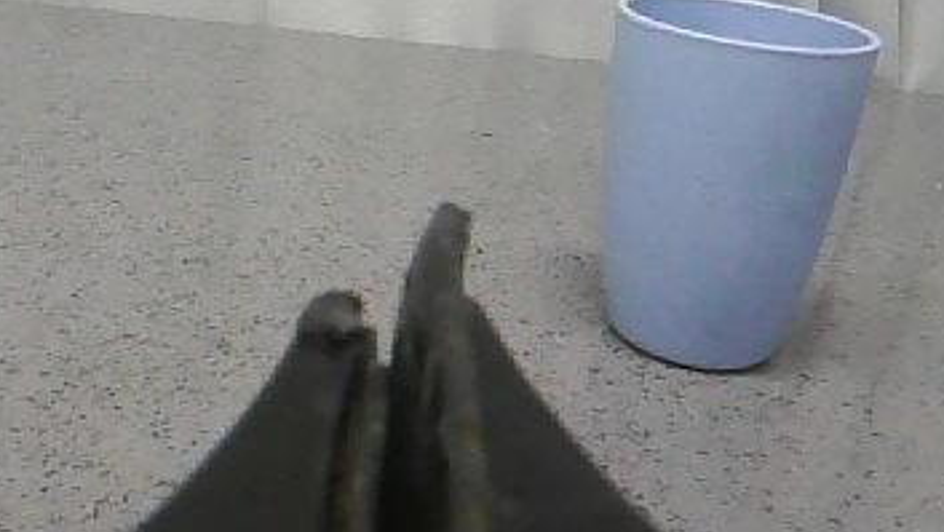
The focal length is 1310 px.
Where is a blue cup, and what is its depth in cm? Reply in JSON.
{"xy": [736, 94], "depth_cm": 36.9}
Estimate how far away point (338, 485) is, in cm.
8.5
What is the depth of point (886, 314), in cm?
46.7
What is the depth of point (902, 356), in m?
0.433
